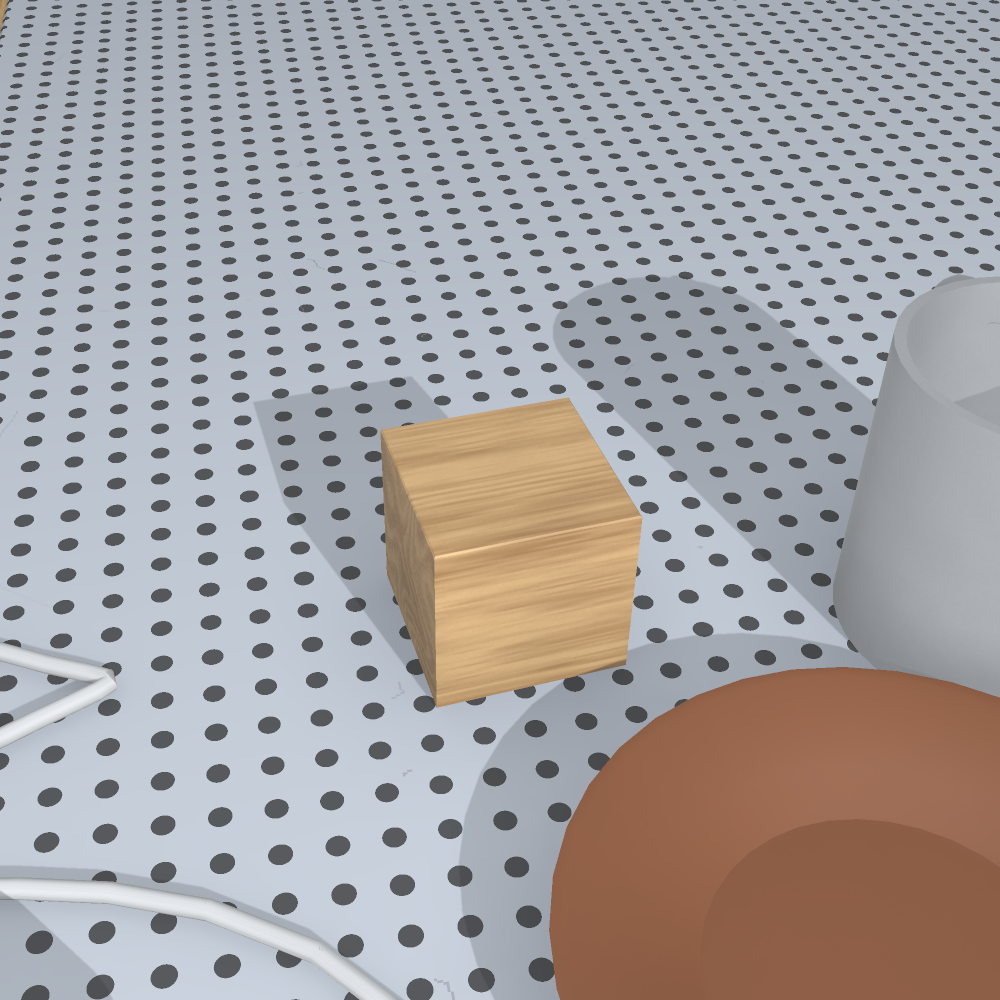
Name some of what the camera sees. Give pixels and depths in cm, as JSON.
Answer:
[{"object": "cube", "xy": [508, 549], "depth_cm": 32.0}]

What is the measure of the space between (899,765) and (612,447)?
151 millimetres

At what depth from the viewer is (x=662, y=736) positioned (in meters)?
0.316

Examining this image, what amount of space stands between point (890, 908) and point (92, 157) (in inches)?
18.22

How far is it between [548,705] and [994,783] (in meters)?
0.110

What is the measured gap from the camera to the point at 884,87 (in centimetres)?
66.8

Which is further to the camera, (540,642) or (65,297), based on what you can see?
(65,297)

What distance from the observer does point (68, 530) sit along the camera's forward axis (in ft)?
1.310

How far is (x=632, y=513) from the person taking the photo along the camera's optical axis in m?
0.328

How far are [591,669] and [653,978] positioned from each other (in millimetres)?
96

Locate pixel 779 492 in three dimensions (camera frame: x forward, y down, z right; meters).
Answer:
(0.419, -0.002, 0.087)

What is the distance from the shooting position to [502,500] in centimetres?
33.1

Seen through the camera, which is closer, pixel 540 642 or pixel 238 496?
pixel 540 642

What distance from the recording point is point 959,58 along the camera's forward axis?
0.699 m

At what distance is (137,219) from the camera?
21.58 inches

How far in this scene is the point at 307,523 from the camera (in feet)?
1.325

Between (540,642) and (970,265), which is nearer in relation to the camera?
(540,642)

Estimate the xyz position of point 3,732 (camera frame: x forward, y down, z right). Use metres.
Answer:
(0.333, 0.058, -0.123)
